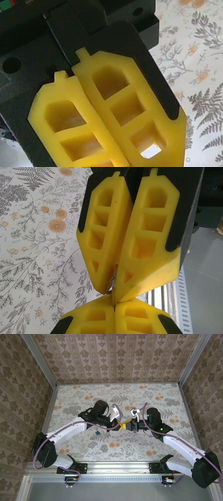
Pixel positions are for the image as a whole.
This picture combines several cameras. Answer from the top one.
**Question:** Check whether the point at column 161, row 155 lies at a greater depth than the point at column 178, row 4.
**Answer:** no

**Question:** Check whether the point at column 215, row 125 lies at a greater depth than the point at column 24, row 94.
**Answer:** yes

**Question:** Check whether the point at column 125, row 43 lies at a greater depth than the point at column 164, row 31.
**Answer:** no

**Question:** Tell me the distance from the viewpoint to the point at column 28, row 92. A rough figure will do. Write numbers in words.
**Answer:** four inches

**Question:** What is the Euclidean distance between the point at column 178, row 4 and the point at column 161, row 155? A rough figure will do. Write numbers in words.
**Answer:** nineteen inches

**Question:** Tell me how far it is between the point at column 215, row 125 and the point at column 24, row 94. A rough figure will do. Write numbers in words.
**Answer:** eleven inches

